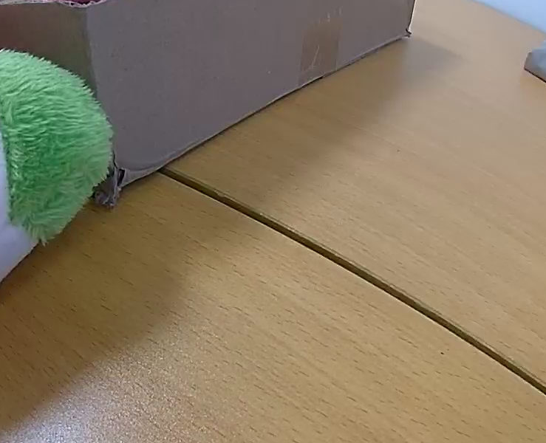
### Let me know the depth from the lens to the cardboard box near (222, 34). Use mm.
186 mm

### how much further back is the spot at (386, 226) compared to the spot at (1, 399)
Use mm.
75 mm

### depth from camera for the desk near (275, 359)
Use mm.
130 mm

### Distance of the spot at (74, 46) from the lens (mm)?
133 mm

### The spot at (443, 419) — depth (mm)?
120 mm

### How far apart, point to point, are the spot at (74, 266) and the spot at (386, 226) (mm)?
121 mm

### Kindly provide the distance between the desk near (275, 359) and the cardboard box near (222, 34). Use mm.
137 mm

